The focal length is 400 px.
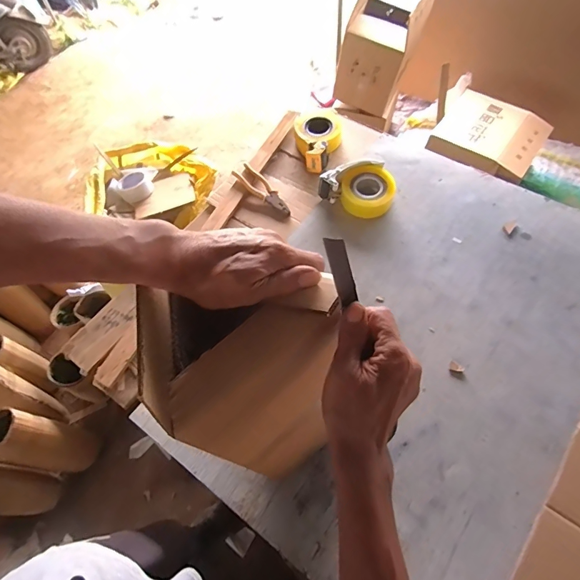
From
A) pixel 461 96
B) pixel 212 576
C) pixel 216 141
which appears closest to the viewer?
pixel 212 576

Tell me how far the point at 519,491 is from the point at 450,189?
2.170ft

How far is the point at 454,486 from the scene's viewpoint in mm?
673

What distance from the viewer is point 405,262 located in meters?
0.897

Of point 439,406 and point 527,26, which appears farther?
point 527,26

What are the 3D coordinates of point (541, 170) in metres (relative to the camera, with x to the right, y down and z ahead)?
(1.218, -0.579, 1.951)

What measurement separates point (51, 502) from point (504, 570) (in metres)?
1.321

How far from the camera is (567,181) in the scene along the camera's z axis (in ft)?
6.302

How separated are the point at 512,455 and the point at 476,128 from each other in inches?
59.09

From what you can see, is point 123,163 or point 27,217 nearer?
point 27,217

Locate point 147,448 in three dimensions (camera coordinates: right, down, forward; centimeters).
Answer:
(-50.4, 56.0, 142.6)

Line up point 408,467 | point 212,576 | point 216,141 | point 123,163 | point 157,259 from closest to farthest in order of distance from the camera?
point 157,259, point 408,467, point 123,163, point 212,576, point 216,141

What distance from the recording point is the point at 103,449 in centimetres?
146.5

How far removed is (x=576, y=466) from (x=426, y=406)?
0.289m

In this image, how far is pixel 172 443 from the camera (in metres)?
0.724

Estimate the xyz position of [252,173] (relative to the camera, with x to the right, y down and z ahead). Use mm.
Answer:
(-95, -293, 1019)

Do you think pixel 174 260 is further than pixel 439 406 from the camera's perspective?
No

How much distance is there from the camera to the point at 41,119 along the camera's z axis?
239.4 cm

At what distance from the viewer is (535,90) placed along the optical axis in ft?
6.905

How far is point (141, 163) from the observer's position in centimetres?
117.5

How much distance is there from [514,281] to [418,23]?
1.201m

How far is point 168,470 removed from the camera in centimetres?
138.7

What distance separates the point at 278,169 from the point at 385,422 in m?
0.859
